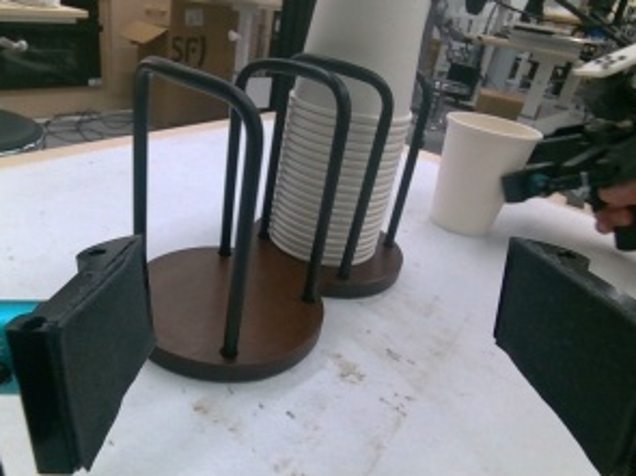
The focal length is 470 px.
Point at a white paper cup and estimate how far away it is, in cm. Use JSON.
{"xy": [490, 143], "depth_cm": 37.1}
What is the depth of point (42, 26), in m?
2.365
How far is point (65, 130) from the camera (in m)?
2.444
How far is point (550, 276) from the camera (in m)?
0.088
